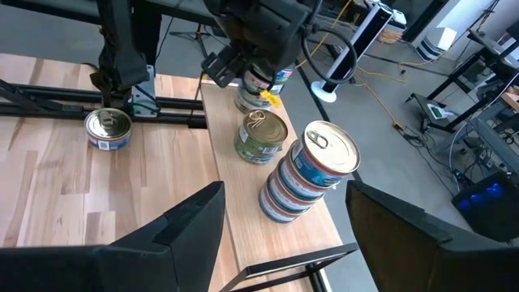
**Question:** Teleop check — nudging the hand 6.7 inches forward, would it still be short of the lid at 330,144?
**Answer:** Yes.

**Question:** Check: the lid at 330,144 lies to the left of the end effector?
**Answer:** No.

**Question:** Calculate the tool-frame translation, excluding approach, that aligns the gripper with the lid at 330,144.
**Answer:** 3.0 inches to the right; 2.6 inches down.

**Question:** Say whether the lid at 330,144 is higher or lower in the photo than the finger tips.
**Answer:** Higher.

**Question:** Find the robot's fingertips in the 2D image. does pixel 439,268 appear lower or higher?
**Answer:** Lower.

